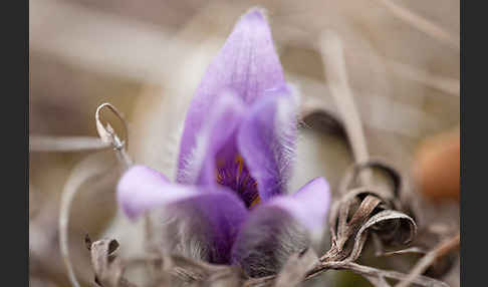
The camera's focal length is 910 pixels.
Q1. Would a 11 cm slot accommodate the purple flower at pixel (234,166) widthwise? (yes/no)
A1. Yes

